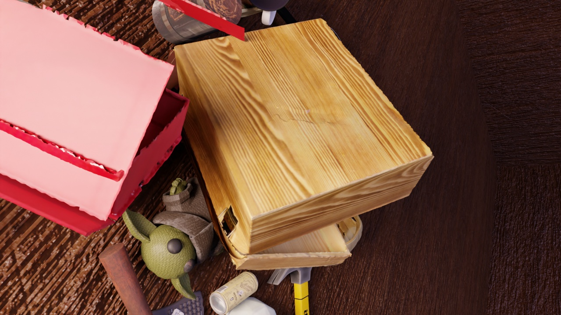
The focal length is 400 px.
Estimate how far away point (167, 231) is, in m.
0.522
